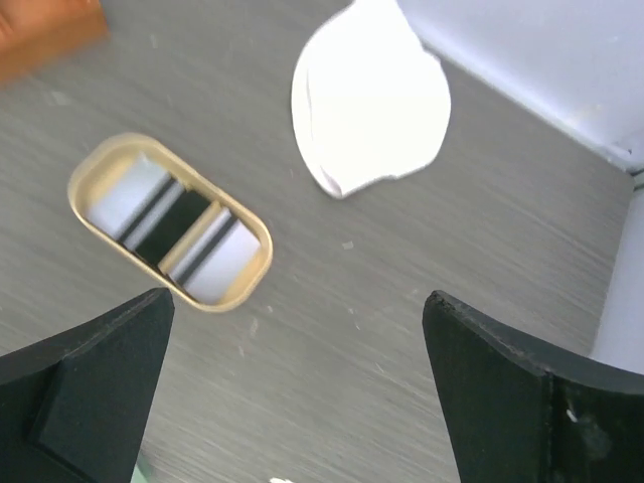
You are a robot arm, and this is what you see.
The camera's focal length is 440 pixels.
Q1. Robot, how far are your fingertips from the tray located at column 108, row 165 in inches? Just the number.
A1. 14.1

